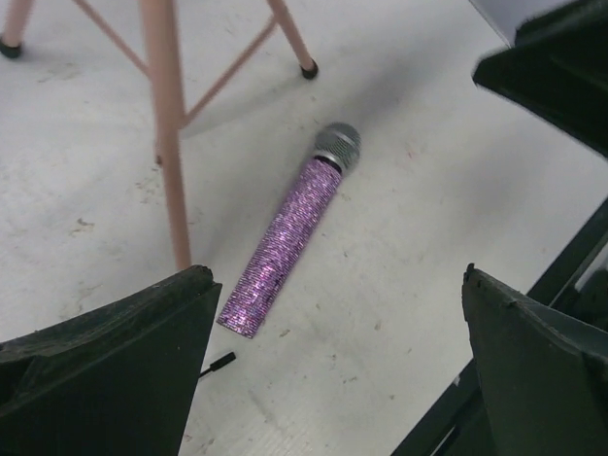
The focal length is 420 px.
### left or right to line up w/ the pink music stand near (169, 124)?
Left, as far as I can tell.

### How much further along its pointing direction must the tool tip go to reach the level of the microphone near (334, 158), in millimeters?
Looks like 243 mm.

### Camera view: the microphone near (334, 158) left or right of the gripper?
Easy: left.

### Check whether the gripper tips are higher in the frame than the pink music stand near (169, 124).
No.

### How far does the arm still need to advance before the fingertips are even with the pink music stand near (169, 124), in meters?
0.128 m in the pointing direction.

